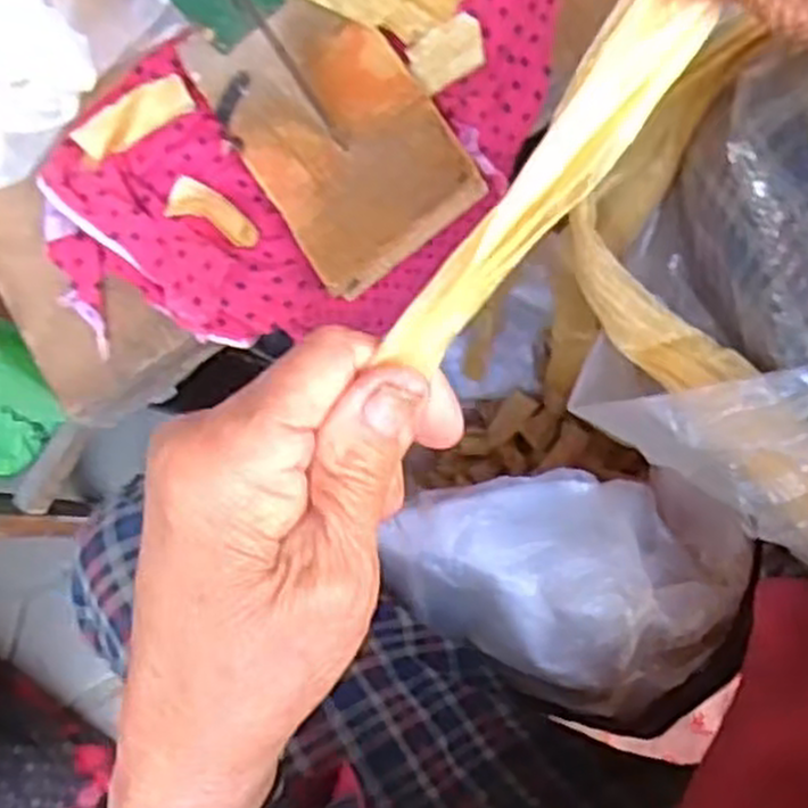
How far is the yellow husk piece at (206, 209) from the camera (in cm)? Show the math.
Endpoints: (168, 194), (259, 236)
Actual span ≈ 4.4 cm
Span in the image = √((259 - 168)² + (236 - 194)²) = 100 px
Focal length ≈ 900 px
Distance from the camera = focal length · actual span / span in the image = 900 · 4.4 / 100 = 39.6 cm
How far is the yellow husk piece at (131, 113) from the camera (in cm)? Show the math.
Endpoints: (79, 149), (186, 85)
Actual span ≈ 5.5 cm
Span in the image = √((186 - 79)² + (149 - 85)²) = 125 px
Distance from the camera = focal length · actual span / span in the image = 900 · 5.5 / 125 = 39.6 cm
